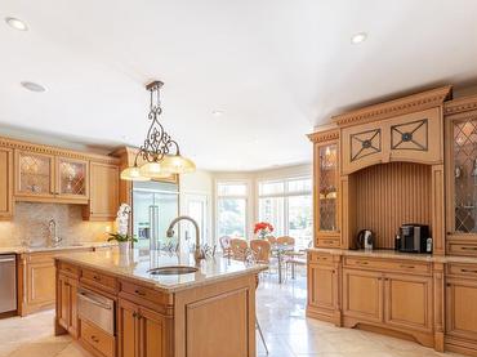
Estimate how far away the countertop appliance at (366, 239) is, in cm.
375.1
